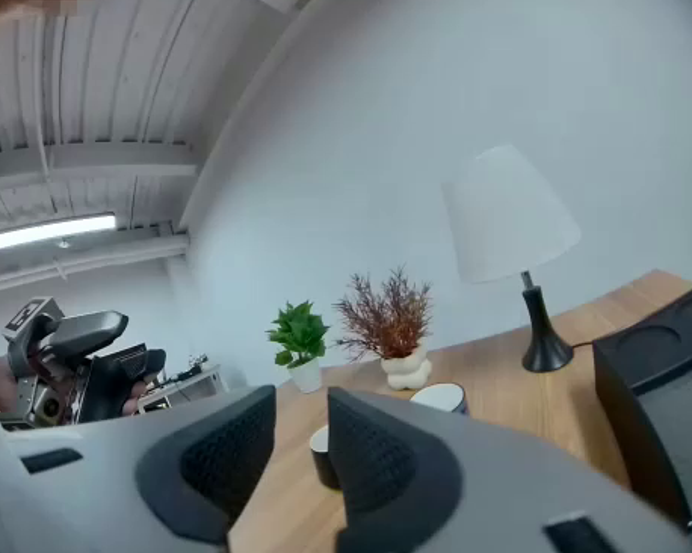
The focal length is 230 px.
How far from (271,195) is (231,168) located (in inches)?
24.06

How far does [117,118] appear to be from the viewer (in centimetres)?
106.9

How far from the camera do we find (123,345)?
91.99 inches

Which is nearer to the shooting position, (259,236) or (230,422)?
(230,422)

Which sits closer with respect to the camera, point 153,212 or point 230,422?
point 230,422

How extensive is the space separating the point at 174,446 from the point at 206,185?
263.9 cm

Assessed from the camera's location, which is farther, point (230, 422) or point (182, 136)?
point (182, 136)

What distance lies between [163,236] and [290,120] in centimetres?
276.9

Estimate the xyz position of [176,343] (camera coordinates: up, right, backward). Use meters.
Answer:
(-1.122, -2.705, -2.944)

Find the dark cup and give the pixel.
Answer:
[324, 457]

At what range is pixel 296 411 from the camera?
1.914 ft

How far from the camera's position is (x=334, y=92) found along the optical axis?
1.03 metres

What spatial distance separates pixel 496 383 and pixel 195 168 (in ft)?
8.93

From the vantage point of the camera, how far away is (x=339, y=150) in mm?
1108

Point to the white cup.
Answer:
(444, 396)

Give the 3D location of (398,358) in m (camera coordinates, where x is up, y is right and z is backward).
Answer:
(-0.182, 0.120, -0.499)

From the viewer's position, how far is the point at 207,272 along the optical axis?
2.46 m

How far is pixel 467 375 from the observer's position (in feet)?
1.48

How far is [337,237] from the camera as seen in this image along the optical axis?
4.082 ft
